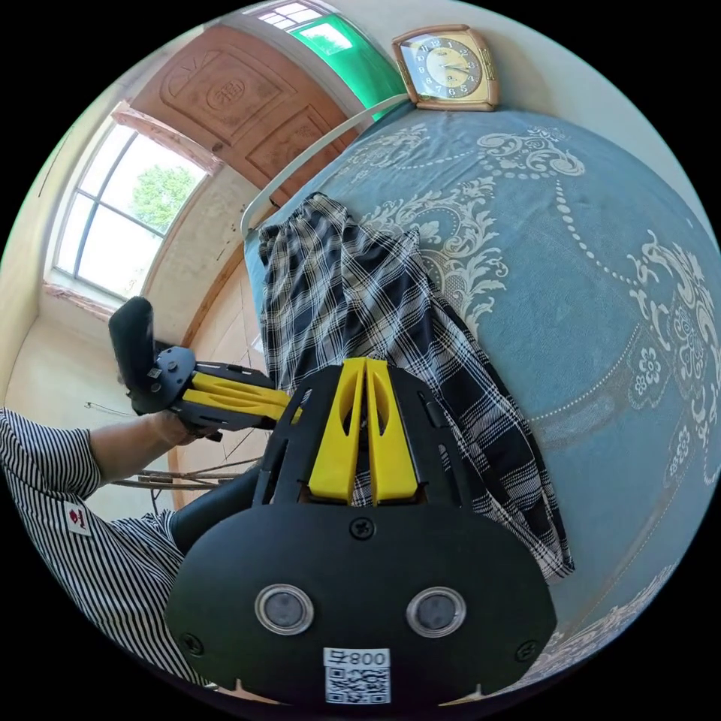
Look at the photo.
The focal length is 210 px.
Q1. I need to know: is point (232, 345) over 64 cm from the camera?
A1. Yes

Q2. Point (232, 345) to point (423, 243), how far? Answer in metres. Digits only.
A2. 1.646

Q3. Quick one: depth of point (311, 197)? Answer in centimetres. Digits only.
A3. 32.1

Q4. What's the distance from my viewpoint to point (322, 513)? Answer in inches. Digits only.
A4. 1.9

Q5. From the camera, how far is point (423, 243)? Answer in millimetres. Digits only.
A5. 214

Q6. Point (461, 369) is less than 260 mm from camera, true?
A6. Yes

